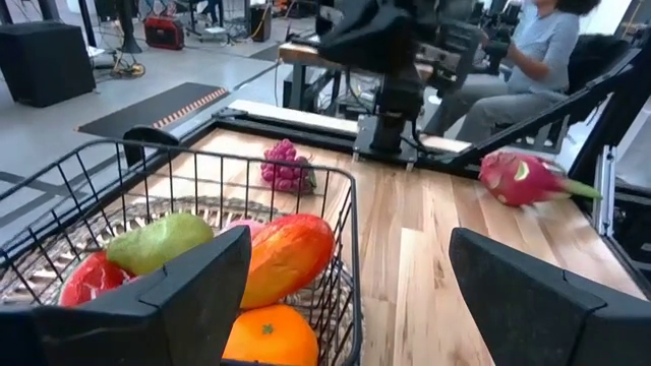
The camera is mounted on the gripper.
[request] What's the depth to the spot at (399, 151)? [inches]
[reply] Depth: 25.5 inches.
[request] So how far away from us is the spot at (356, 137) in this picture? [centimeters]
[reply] Its depth is about 69.4 centimeters.
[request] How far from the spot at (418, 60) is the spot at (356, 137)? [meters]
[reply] I'd say 0.399 meters.
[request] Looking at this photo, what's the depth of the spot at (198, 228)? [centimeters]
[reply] 32.8 centimeters, roughly.
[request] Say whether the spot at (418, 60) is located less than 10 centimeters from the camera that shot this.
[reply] no
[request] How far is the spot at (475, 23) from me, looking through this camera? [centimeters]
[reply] It's about 29.9 centimeters away.
